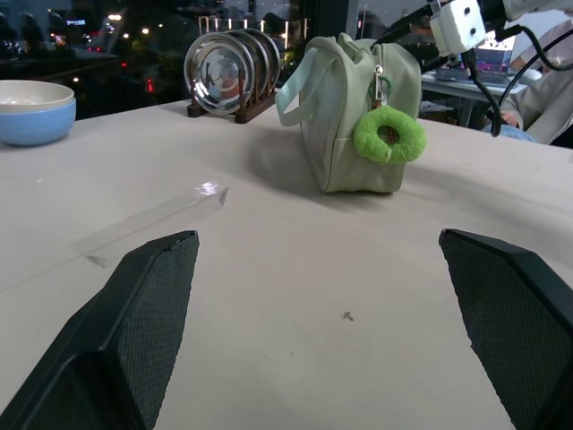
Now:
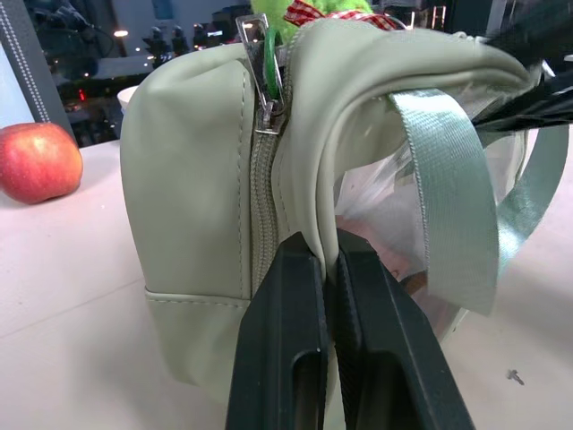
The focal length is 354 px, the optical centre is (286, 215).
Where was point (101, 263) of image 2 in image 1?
out of view
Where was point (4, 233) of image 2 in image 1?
out of view
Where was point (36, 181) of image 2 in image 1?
out of view
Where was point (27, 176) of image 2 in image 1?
out of view
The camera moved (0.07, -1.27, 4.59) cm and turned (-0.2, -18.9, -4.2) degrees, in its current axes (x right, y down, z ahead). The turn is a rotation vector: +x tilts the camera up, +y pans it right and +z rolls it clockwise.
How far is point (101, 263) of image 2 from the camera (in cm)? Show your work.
In image 1: out of view, so can't triangulate
Estimated depth: about 29.1 cm
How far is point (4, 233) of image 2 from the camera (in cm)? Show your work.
In image 1: out of view, so can't triangulate
Estimated depth: about 34.8 cm
